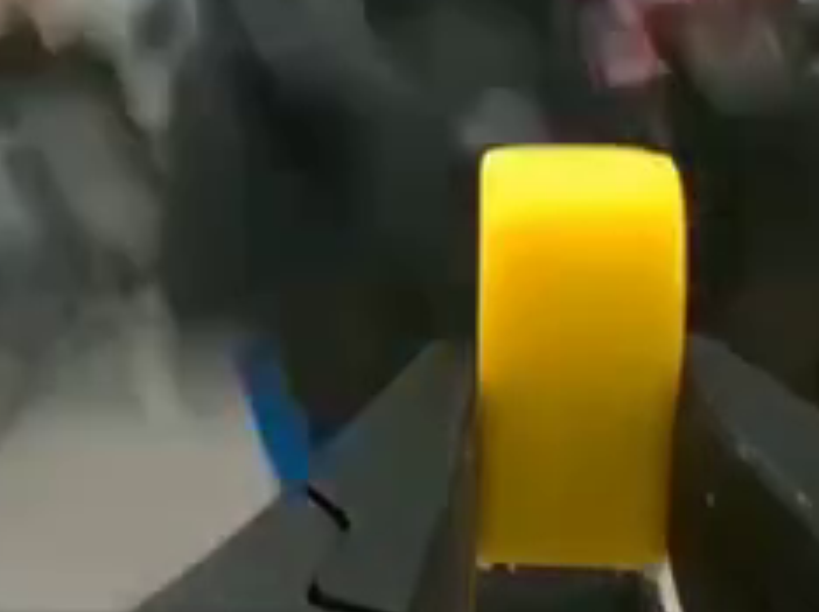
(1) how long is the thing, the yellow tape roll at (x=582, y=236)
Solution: 3.7 centimeters.
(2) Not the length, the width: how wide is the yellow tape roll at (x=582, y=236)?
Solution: 1.7 centimeters.
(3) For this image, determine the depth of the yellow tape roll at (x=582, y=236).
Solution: 9.9 centimeters.
